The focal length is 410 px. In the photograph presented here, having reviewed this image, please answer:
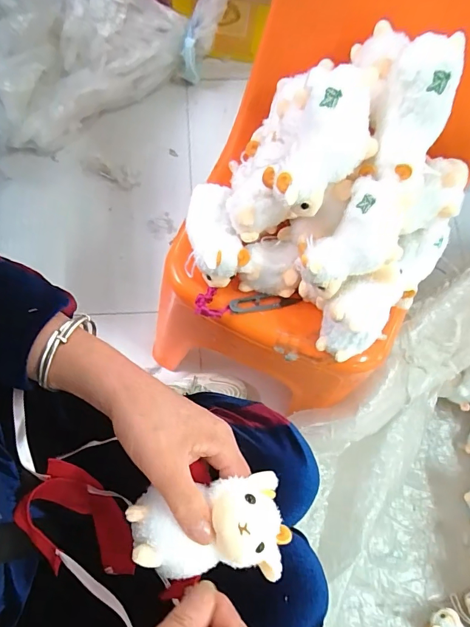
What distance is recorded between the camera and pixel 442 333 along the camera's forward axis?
2.249ft

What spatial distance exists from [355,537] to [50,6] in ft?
3.469

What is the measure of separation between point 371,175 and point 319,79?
0.099 metres

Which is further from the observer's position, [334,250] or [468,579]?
[468,579]

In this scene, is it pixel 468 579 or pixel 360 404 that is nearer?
pixel 360 404

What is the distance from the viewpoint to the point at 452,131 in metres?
0.596

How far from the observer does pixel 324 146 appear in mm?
446

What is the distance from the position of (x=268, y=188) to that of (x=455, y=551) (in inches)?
30.01

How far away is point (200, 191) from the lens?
1.785 ft

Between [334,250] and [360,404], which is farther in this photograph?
[360,404]

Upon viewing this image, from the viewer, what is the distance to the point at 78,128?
0.979 meters

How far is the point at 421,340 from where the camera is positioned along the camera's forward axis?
2.222ft

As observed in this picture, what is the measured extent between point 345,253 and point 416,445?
0.424 meters

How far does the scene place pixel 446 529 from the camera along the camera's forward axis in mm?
774

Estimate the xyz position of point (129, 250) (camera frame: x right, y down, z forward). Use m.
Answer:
(-0.242, -0.130, 0.935)

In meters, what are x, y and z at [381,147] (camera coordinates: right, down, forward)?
(0.139, -0.153, 0.454)

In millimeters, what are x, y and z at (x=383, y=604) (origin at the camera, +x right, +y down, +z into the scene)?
(278, 547, 704)

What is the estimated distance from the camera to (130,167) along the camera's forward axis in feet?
3.182

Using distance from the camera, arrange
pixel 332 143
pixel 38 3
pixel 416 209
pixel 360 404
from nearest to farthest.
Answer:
pixel 332 143 < pixel 416 209 < pixel 360 404 < pixel 38 3

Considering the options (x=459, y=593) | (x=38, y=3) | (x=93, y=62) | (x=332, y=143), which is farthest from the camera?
(x=93, y=62)

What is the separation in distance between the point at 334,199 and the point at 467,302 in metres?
0.354

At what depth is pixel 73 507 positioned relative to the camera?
33.9cm

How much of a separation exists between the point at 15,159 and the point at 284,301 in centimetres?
73.2
